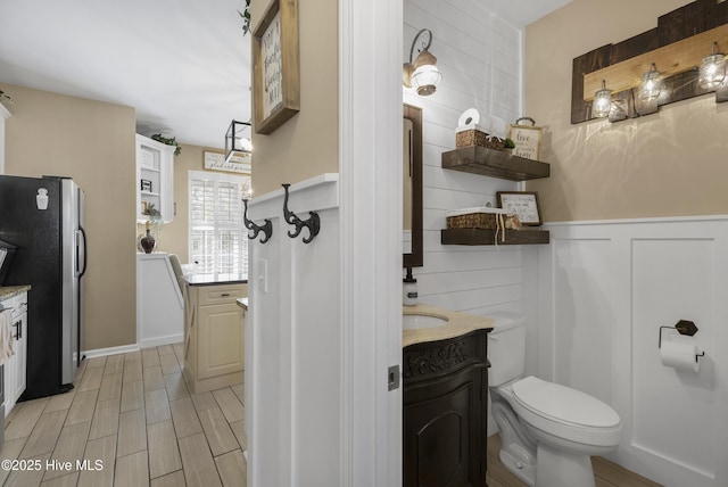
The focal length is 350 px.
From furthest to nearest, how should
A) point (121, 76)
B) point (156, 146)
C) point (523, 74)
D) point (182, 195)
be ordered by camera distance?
point (182, 195), point (156, 146), point (121, 76), point (523, 74)

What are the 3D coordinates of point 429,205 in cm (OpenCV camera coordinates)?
(37, -21, 196)

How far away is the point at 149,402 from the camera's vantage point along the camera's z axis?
2.69 metres

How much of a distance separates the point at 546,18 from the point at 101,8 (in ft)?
9.28

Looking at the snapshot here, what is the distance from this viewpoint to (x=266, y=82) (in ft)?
4.23

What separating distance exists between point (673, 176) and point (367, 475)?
6.74ft

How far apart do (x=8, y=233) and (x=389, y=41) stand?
330cm

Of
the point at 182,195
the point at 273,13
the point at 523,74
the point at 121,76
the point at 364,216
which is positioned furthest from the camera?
the point at 182,195

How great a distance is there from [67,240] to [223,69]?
189 cm

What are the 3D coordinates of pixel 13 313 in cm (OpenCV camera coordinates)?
(-238, 47, 238)

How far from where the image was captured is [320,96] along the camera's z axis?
3.05 ft

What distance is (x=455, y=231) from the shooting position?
1.91 meters

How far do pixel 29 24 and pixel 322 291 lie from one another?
2981mm

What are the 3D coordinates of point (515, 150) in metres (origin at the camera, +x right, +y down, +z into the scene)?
(0.96, -0.59, 2.23)

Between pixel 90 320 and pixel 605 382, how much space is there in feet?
14.8

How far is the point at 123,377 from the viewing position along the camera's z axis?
316 centimetres

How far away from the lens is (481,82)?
221 cm

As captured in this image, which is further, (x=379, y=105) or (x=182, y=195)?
(x=182, y=195)

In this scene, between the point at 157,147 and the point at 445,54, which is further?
the point at 157,147

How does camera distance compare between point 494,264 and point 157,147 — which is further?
point 157,147

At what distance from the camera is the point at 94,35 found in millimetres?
2455

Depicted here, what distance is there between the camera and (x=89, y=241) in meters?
3.59

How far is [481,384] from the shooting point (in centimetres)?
146
